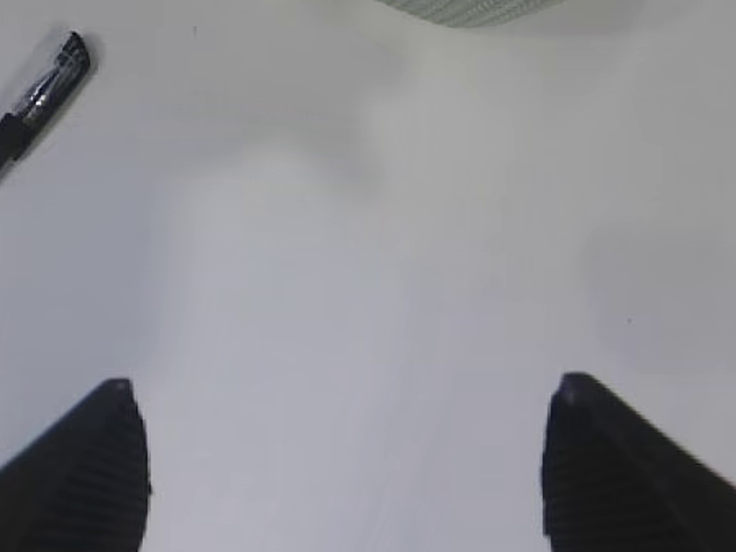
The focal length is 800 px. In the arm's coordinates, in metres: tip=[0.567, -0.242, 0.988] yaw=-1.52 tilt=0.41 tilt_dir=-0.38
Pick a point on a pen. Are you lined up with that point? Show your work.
Pen: at (17, 130)
Spot straight below the gripper: (242, 268)
Gap right in the picture ≈ -0.081 m
Gap up in the picture ≈ 0.053 m
Picture right, in the arm's axes = (cos(yaw), sin(yaw)) = (cos(-1.52), sin(-1.52)) = (0.051, -0.999)
Picture up, in the arm's axes = (-sin(yaw), cos(yaw)) = (0.999, 0.051)
Move = gap right · picture right + gap up · picture up = -0.081 · (0.051, -0.999) + 0.053 · (0.999, 0.051) = (0.049, 0.084) m
Target = tip + move = (0.567, -0.242) + (0.049, 0.084) = (0.616, -0.158) m
Distance to move = √(0.049² + 0.084²) = 0.097 m
Lined up (within 0.02 m)? 0.097 ≥ 0.02, so no
